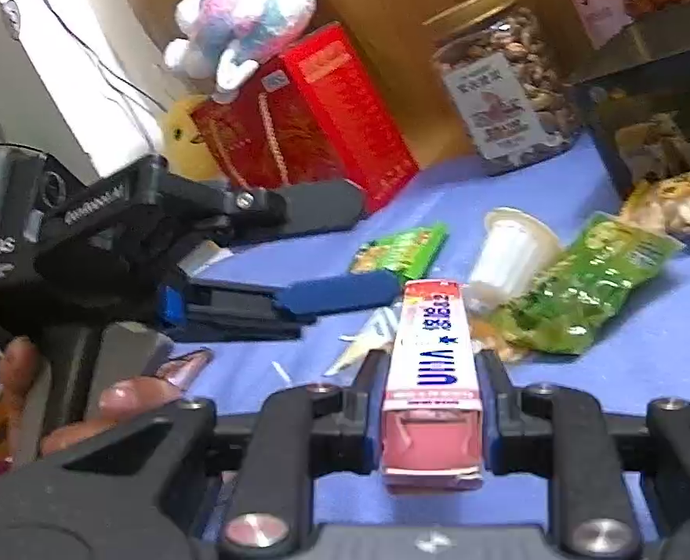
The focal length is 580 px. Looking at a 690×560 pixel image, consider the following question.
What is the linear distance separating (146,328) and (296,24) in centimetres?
42.9

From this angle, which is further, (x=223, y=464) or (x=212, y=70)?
(x=212, y=70)

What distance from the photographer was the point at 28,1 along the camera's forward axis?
0.810 metres

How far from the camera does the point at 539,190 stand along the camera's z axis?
1.370 feet

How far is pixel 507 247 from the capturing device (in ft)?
0.973

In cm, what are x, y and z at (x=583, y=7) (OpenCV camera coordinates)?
(18.5, -21.6, 39.8)

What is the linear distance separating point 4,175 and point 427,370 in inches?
8.56

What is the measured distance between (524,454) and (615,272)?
185 millimetres

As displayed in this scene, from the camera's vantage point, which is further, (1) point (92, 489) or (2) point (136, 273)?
(2) point (136, 273)

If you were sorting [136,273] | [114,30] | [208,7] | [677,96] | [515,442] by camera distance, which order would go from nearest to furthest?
[515,442] → [136,273] → [677,96] → [208,7] → [114,30]

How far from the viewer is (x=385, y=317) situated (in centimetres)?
37.7

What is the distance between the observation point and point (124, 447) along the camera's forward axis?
0.083m

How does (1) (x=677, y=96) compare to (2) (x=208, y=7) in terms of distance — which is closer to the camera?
(1) (x=677, y=96)

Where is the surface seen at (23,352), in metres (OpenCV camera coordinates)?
(-0.141, 0.034, 0.226)

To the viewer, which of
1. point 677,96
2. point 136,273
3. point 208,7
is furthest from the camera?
point 208,7

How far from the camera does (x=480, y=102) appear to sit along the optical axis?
469mm

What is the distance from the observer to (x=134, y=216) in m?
0.177

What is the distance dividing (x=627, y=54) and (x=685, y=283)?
0.149m

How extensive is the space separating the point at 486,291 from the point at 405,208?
25.8cm

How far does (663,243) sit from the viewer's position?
0.238 meters

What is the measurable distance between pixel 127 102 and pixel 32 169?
0.785 m

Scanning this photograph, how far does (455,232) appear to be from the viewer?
428mm

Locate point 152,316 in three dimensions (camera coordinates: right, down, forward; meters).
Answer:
(-0.079, 0.016, 0.232)
